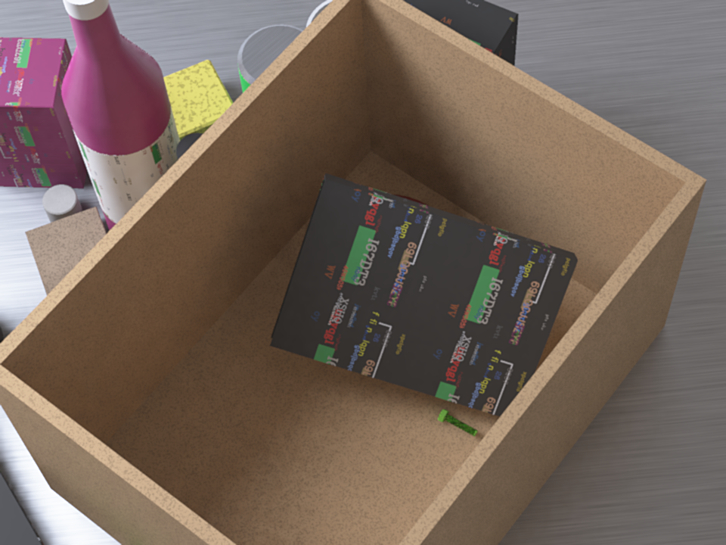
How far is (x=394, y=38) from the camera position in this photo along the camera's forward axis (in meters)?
1.18

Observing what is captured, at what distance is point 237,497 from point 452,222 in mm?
267

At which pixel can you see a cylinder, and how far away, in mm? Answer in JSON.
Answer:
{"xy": [60, 202], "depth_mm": 1306}

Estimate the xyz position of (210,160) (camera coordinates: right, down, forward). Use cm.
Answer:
(-10.7, -7.9, 110.7)

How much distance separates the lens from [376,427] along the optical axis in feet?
4.01

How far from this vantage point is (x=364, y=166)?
133.7 centimetres

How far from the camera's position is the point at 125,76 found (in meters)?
1.12

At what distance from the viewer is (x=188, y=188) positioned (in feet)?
3.62

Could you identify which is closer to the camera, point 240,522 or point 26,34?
point 240,522

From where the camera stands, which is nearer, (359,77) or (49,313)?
(49,313)

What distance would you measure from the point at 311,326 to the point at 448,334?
0.339ft

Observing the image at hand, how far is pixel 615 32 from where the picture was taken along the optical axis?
1.40 metres

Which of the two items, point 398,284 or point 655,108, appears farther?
point 655,108

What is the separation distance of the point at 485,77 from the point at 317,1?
0.34m

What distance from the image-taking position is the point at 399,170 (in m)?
1.33

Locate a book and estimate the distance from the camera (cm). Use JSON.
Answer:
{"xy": [421, 297], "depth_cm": 117.4}

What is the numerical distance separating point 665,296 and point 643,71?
27.3 centimetres

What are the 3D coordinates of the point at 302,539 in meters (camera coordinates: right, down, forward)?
(-0.046, 0.200, 1.180)

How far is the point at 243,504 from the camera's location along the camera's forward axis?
119.5 cm
